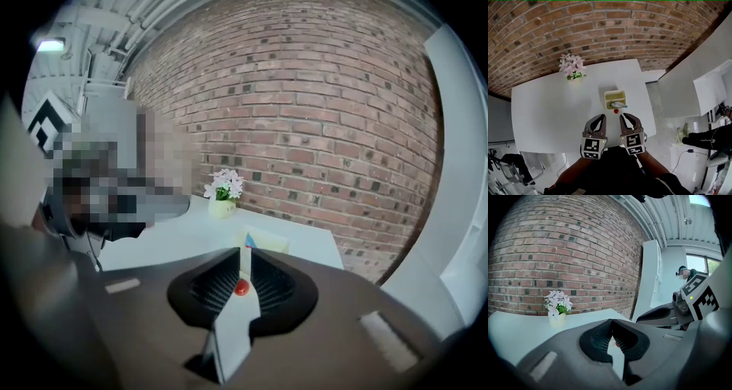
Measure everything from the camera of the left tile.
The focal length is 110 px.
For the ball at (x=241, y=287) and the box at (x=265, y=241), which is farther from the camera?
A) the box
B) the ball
A) the box
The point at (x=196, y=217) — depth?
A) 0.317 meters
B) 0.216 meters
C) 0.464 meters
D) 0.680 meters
C) 0.464 meters
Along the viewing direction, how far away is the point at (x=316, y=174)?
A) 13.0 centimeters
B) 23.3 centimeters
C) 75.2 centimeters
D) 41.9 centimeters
D) 41.9 centimeters
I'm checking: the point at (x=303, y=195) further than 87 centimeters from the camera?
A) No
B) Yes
A) No
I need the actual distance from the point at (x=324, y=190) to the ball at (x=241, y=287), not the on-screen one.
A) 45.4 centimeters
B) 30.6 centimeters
A) 45.4 centimeters
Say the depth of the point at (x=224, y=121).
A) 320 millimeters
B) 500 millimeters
B) 500 millimeters
